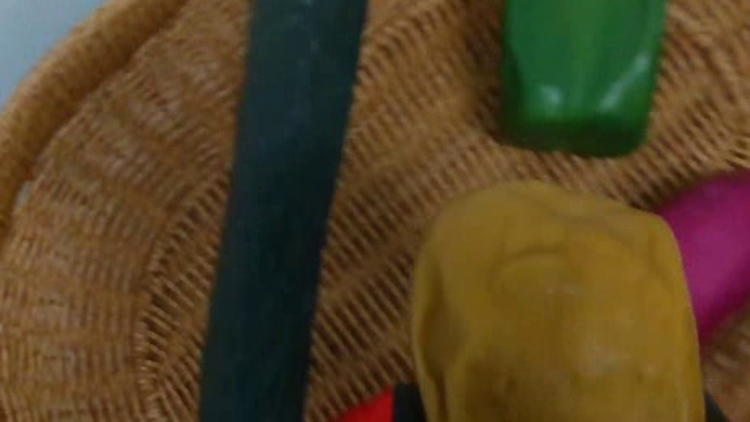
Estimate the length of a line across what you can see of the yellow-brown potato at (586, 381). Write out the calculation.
True size ≈ 4.6 cm
Opposite edges: (423, 397), (699, 371)
Size in pixels = √((699 - 423)² + (397 - 371)²) = 277 px
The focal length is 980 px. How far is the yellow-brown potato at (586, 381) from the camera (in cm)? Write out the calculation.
Distance from the camera = focal length × true size / size in pixels = 980 × 4.6 / 277 = 16.3 cm
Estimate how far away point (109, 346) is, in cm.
40.1
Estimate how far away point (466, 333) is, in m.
0.160
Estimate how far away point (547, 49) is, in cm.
34.7
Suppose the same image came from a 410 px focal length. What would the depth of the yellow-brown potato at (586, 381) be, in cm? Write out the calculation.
Distance from the camera = focal length × true size / size in pixels = 410 × 4.6 / 277 = 6.8 cm
